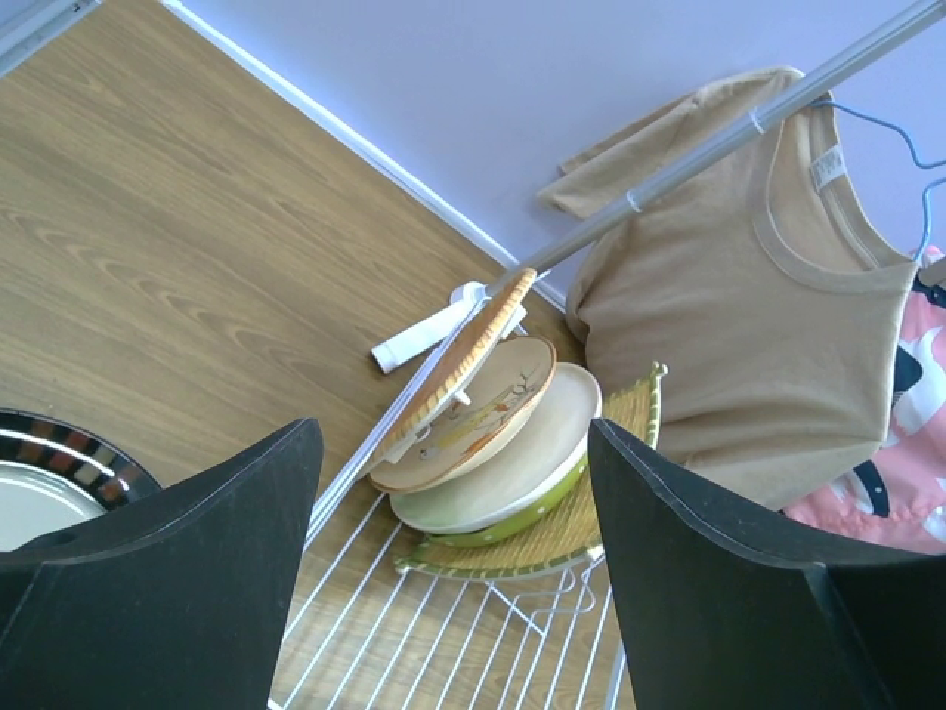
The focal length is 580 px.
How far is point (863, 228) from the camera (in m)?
0.482
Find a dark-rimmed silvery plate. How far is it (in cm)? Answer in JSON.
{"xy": [64, 477], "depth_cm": 37.2}
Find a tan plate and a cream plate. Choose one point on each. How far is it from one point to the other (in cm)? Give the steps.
Tan plate: at (464, 437), depth ≈ 45.9 cm
Cream plate: at (550, 444), depth ≈ 45.5 cm
Offset across the image ≈ 6.8 cm
Depth offset = 45.9 − 45.5 = 0.4 cm
Total distance = √(offset across the image² + depth offset²) = √(6.8² + 0.4²) = 6.8 cm
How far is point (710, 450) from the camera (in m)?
0.578
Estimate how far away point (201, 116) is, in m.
0.589
